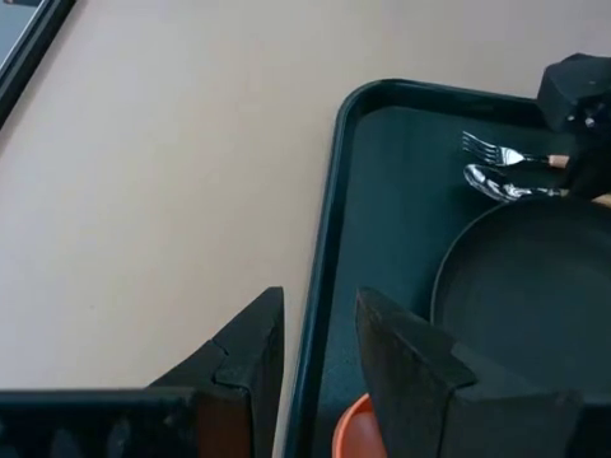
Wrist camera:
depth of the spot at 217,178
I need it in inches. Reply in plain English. From the viewpoint of this photo, the spot at 217,178 is 17.3 inches away.
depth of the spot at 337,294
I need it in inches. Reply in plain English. From the viewpoint of this photo, the spot at 337,294 is 15.1 inches away.
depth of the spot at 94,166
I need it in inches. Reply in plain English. From the viewpoint of this photo, the spot at 94,166 is 17.1 inches away.
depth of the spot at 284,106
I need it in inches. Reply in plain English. From the viewpoint of this photo, the spot at 284,106 is 19.4 inches away.
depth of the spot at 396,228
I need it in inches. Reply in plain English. From the viewpoint of this photo, the spot at 396,228 is 16.3 inches away.
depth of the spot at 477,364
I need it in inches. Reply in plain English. From the viewpoint of this photo, the spot at 477,364 is 2.6 inches away.
